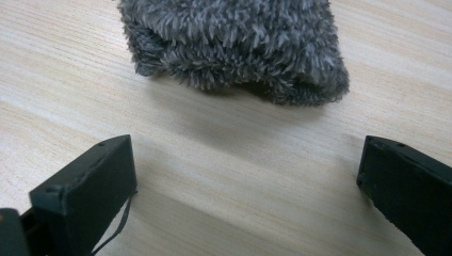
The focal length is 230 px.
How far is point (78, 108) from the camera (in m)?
0.108
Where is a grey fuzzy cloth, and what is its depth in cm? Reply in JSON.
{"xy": [235, 42], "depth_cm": 6.8}
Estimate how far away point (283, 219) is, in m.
0.092
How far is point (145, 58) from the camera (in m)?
0.083
